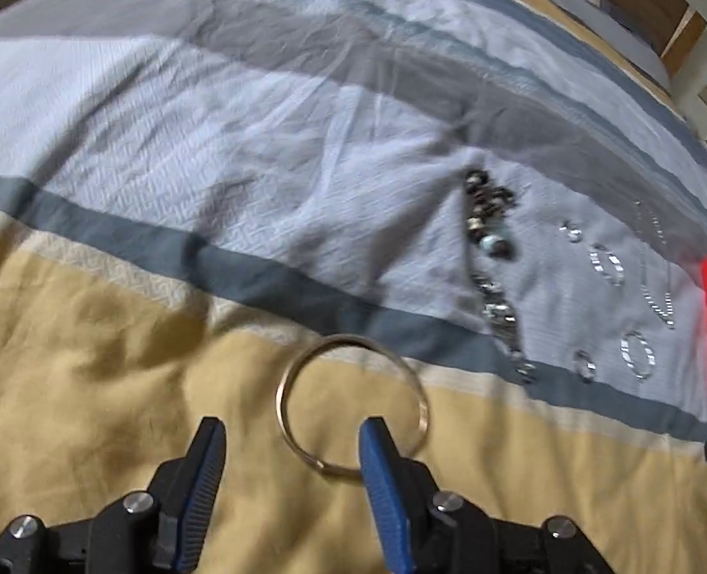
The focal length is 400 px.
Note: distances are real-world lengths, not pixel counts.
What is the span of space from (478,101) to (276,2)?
0.802ft

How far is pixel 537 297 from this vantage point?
0.235m

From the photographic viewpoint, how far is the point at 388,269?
0.205 m

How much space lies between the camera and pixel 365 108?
272 millimetres

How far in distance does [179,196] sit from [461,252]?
158mm

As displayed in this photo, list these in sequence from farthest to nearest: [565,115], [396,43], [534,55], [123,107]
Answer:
[534,55] → [565,115] → [396,43] → [123,107]

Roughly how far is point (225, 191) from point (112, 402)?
4.68 inches

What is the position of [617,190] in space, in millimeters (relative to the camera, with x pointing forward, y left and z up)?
(360, -296, 111)

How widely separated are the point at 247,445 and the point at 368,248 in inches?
4.45

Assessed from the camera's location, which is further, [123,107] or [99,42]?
[99,42]

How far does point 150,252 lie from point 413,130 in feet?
0.660

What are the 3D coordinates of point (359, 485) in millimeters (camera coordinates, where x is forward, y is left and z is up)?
(153, -5, -83)

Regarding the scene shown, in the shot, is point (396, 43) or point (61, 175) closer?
point (61, 175)

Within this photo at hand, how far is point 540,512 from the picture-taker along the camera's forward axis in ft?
0.531

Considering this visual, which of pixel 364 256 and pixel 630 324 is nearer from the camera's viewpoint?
pixel 364 256

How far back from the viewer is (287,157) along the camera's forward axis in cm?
22.3

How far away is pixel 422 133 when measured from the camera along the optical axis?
0.276 metres

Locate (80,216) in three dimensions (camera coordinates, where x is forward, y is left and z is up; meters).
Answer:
(0.163, 0.135, 0.039)

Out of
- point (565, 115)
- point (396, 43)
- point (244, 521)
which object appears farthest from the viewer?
point (565, 115)

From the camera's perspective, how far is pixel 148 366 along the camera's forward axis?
14.8 centimetres

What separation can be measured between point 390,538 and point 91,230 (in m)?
0.183

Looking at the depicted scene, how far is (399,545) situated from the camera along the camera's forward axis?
0.064m

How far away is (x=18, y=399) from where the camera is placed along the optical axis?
0.386ft
